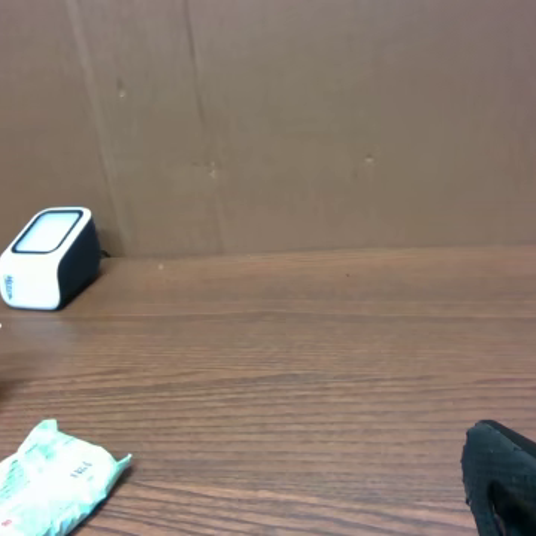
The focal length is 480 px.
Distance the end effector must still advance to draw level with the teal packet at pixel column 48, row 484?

about 14.9 centimeters

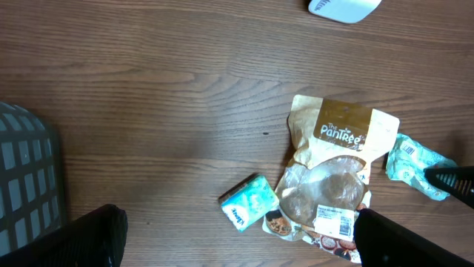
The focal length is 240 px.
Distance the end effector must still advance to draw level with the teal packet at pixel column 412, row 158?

about 26.9 centimeters

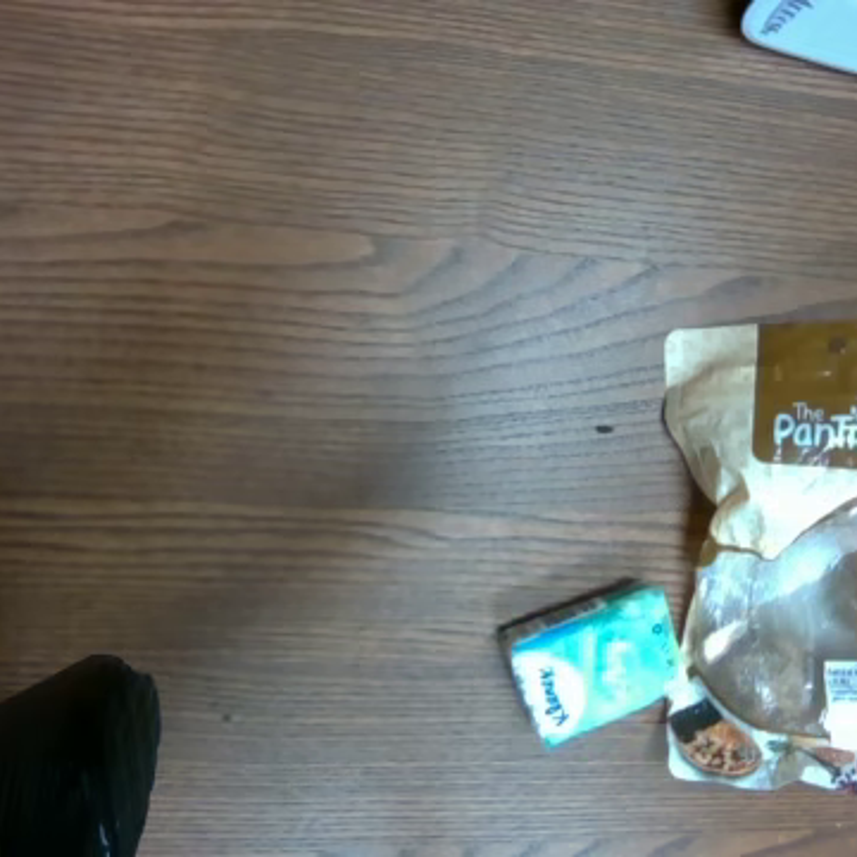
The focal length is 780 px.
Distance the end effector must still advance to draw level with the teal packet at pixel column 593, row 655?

about 19.7 centimeters

